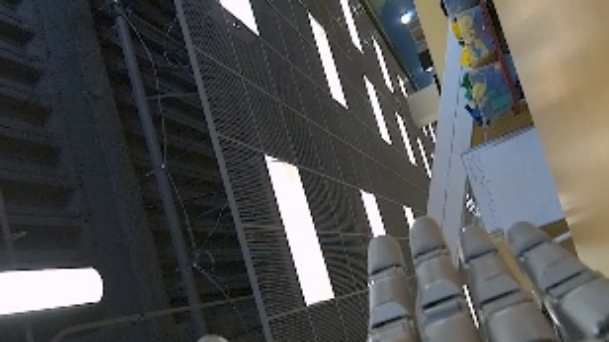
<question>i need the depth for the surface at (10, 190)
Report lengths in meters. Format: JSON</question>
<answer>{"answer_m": 2.834}</answer>
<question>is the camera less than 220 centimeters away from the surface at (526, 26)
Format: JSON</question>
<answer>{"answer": true}</answer>
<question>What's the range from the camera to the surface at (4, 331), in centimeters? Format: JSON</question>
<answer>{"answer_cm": 194.2}</answer>
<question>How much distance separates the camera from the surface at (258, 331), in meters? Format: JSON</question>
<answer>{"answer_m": 3.138}</answer>
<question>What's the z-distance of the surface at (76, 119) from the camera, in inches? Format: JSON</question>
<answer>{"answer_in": 135.7}</answer>
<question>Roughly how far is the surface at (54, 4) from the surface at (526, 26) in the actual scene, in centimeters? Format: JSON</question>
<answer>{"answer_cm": 378.1}</answer>
